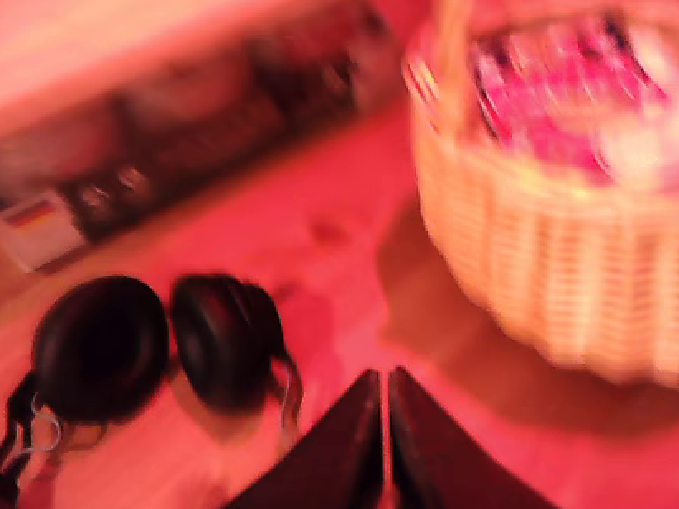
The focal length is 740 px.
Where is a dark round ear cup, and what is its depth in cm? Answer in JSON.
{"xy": [103, 344], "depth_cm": 38.7}
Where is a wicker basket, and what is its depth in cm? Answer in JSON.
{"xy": [664, 286], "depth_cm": 30.9}
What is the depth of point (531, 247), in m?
0.32
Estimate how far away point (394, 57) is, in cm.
57.9
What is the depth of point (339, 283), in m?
0.47
